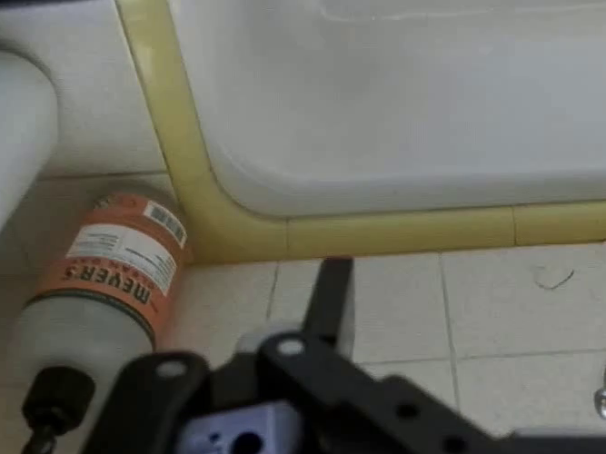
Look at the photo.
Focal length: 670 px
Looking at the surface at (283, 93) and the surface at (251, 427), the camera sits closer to the surface at (251, 427).
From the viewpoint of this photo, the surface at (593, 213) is 425 mm away.
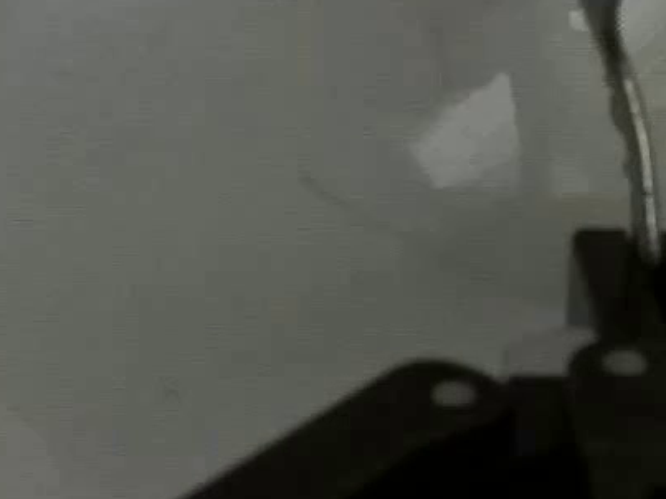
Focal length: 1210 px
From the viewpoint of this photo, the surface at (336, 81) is 173 mm away.
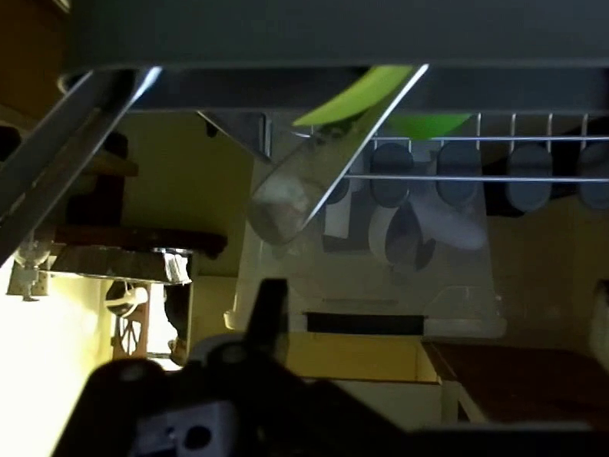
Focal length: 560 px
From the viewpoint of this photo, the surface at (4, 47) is 941 mm away.
